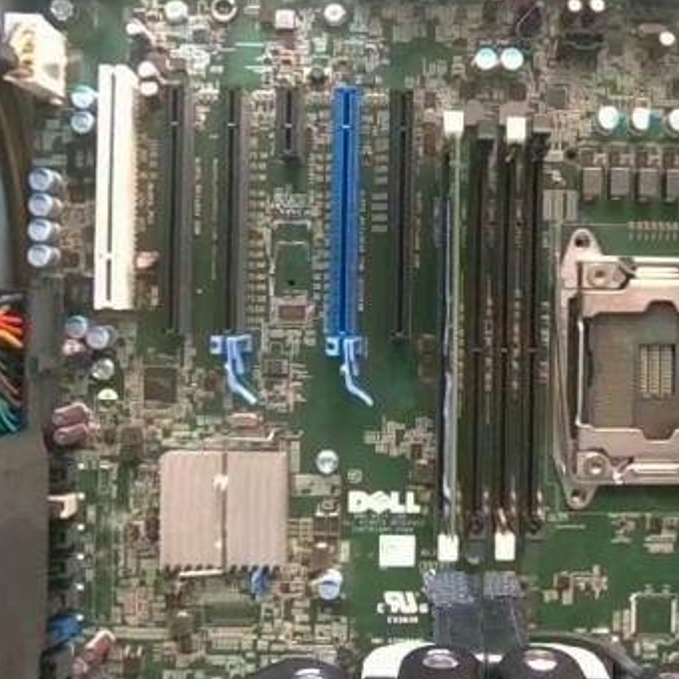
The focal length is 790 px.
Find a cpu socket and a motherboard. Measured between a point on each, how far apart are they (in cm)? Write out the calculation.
Cpu socket: at (656, 360), depth ≈ 29.5 cm
Motherboard: at (410, 256), depth ≈ 29.2 cm
Gap across the image ≈ 10.0 cm
Depth gap = 29.5 - 29.2 = 0.3 cm
Straight-line distance = √(gap across the image² + depth gap²) = √(10.0² + 0.3²) = 10.0 cm
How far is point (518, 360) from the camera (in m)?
0.293
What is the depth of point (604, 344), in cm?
29.4
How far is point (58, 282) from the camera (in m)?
0.289
